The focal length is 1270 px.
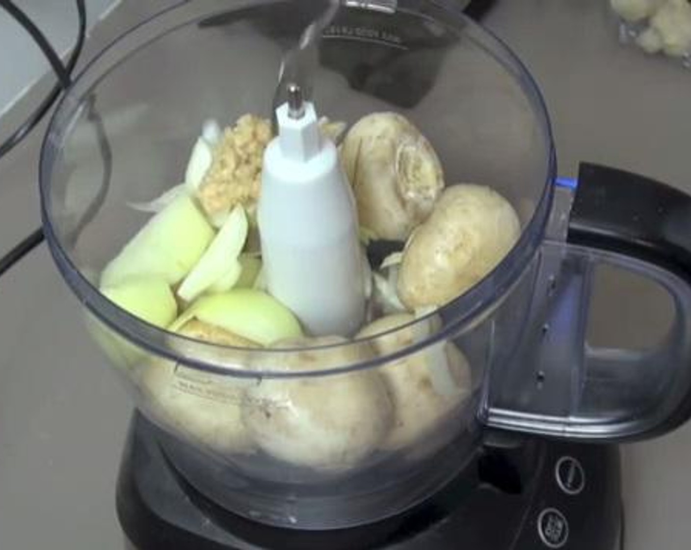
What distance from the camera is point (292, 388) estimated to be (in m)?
0.46

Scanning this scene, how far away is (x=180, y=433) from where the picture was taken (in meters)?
0.51

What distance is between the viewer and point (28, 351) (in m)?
0.70

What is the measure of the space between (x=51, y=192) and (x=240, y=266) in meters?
0.09

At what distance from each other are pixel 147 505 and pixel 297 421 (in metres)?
0.12

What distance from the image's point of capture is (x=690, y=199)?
48 cm

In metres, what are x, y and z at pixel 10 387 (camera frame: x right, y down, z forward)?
(-0.18, 0.06, 0.68)

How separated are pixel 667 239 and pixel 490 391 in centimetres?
11

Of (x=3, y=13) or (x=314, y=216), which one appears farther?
(x=3, y=13)

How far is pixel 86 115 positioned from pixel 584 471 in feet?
0.89

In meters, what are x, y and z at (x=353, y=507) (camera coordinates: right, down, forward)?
(0.00, 0.10, 0.54)

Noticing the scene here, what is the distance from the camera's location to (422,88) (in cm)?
61

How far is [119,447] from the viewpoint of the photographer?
659 mm

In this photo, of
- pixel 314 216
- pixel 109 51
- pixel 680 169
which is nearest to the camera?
pixel 314 216

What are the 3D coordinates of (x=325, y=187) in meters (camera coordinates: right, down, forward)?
(-0.01, -0.03, 0.47)

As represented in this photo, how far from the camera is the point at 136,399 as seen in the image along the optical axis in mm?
536

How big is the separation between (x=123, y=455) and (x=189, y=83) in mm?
179

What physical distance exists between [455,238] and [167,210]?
133mm

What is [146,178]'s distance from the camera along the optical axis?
1.95 feet

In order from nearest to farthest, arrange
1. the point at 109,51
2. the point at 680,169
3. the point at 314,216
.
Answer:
the point at 314,216, the point at 109,51, the point at 680,169

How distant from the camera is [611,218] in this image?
1.51 feet

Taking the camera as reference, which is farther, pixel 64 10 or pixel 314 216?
pixel 64 10

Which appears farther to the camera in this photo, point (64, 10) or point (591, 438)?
point (64, 10)
